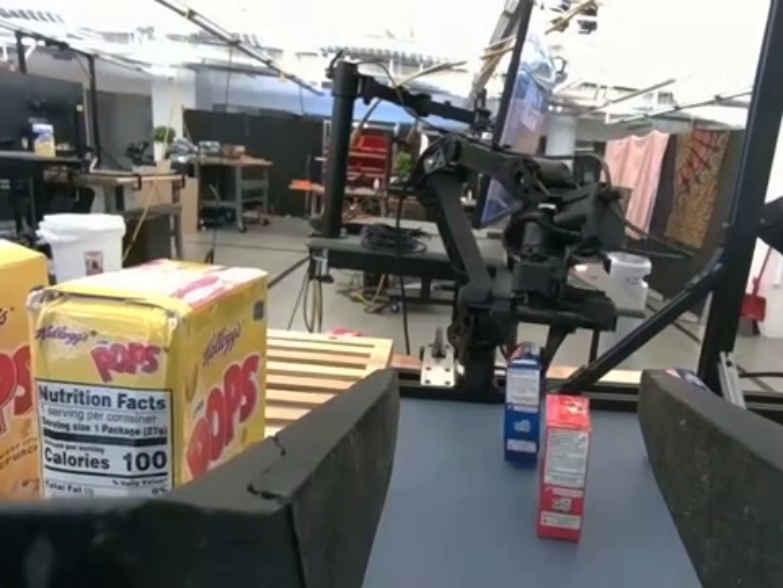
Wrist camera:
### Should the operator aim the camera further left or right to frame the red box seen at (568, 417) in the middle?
right

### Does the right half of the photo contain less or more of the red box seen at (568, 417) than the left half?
more

